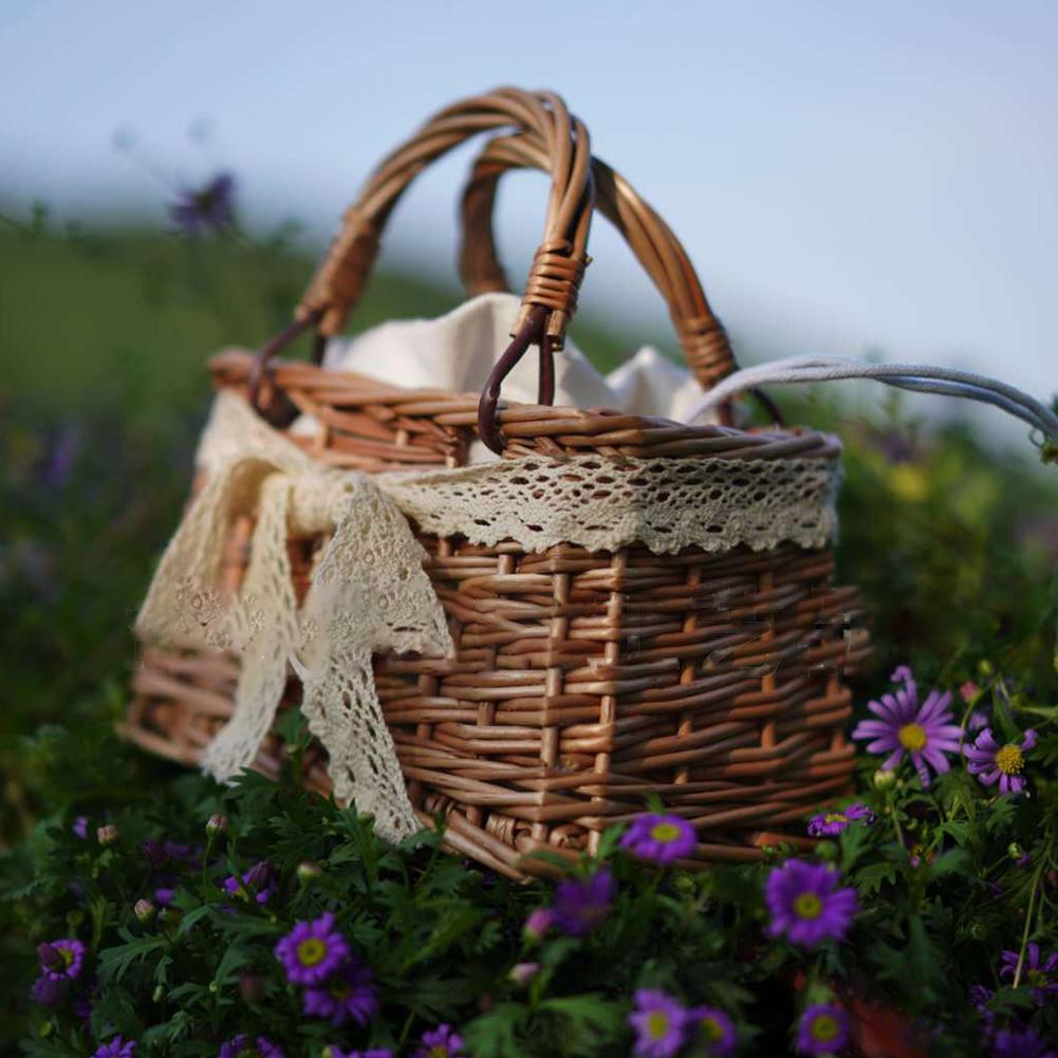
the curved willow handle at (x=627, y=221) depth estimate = 52.7 centimeters
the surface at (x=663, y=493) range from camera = 47.3 centimeters
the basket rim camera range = 47.4 centimeters
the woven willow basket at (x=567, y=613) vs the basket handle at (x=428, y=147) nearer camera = The woven willow basket
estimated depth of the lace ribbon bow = 52.8 centimeters
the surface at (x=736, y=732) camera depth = 49.3 centimeters
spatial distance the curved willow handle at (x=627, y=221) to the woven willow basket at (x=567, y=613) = 13.6 centimeters
